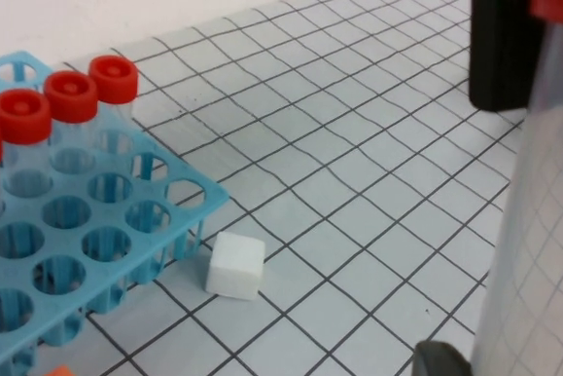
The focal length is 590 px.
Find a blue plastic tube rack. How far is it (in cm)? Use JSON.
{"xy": [69, 247], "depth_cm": 31.6}
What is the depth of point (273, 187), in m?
0.486
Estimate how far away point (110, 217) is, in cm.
33.8
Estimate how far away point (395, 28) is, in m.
0.790
